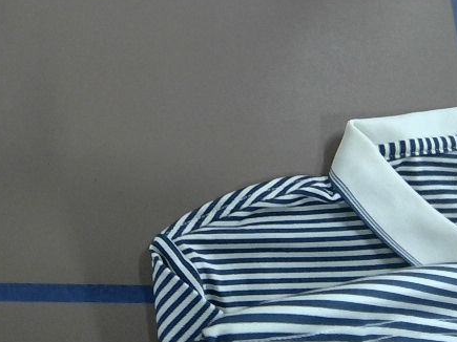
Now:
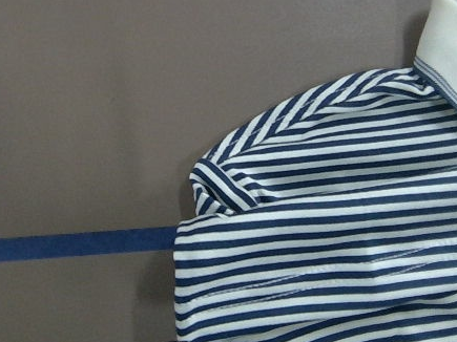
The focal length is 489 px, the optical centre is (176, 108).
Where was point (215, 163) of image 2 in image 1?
[170, 238]
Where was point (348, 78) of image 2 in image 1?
[278, 180]
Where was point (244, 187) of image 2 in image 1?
[190, 259]
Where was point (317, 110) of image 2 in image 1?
[252, 203]
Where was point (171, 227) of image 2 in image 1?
[130, 286]
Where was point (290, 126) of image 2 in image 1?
[231, 214]
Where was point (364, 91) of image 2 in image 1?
[288, 192]
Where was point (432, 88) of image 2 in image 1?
[339, 195]
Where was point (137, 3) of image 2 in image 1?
[122, 105]
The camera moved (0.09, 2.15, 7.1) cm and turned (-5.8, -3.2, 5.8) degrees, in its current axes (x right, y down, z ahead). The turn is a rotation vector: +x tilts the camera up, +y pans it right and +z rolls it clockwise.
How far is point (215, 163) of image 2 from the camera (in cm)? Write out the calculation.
In image 1: (170, 238)
Lens distortion: small
Corrected for the turn = (170, 238) rotated by (5.8, 3.2, -5.8) degrees = (208, 185)
Parallax in y = 185 − 163 = 22 px
Pixels from centre = 185 − 108 = 77 px
Depth = (focal length × move down − pixels from centre × move ahead) ÷ parallax = (489 × 2.15 − 77 × 7.1) ÷ 22 = (1051.35 − 546.7) ÷ 22 = 504.65 ÷ 22 = 22.9 cm
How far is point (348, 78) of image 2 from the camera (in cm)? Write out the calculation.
In image 1: (278, 180)
Lens distortion: small
Corrected for the turn = (278, 180) rotated by (5.8, 3.2, -5.8) degrees = (310, 119)
Parallax in y = 119 − 78 = 41 px
Pixels from centre = 119 − 108 = 11 px
Depth = (focal length × move down − pixels from centre × move ahead) ÷ parallax = (489 × 2.15 − 11 × 7.1) ÷ 41 = (1051.35 − 78.1) ÷ 41 = 973.25 ÷ 41 = 23.7 cm
